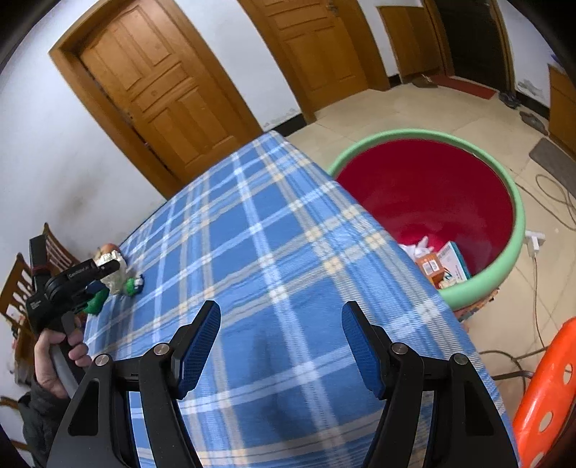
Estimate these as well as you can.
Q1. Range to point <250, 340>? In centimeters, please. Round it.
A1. 16 centimeters

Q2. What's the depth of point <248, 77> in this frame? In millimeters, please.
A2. 1263 millimeters

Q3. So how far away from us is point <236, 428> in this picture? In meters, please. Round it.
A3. 0.12 meters

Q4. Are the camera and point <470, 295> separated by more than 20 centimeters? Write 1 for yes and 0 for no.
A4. 0

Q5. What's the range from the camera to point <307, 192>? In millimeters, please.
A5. 231 millimeters

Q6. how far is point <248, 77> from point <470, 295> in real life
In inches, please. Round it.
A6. 69 inches

